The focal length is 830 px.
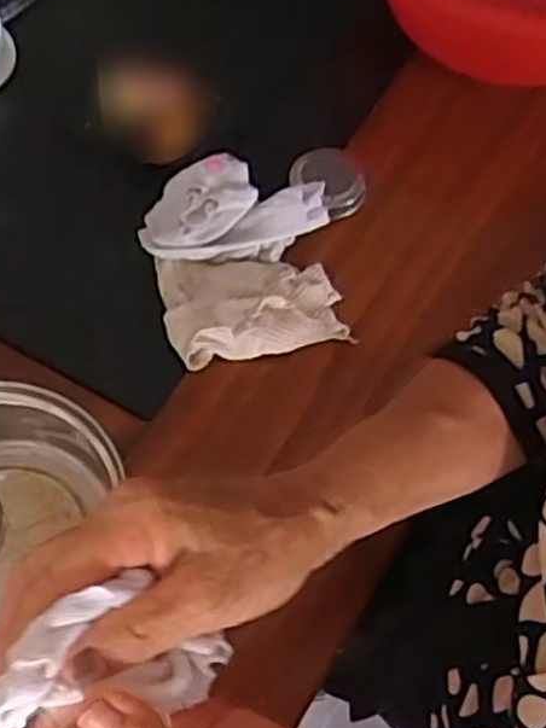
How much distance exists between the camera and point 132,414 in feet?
1.887

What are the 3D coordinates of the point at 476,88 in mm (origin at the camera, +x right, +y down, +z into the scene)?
(162, -215, 739)

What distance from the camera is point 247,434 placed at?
570 mm

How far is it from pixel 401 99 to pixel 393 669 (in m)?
0.459

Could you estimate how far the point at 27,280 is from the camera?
630 mm

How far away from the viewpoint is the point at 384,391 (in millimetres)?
598

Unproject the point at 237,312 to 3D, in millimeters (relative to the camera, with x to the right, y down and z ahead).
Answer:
(-26, -31, 585)

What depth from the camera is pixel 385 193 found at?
0.673 metres

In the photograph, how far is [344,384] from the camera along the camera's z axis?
1.969ft

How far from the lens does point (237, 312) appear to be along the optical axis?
58.5cm

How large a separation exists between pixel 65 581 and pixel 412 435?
153 millimetres

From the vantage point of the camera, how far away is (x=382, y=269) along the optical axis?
0.645 metres

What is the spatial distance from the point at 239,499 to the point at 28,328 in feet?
1.199

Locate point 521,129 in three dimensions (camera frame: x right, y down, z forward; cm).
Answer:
(19.6, -17.9, 72.5)

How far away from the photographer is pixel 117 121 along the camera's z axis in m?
0.701
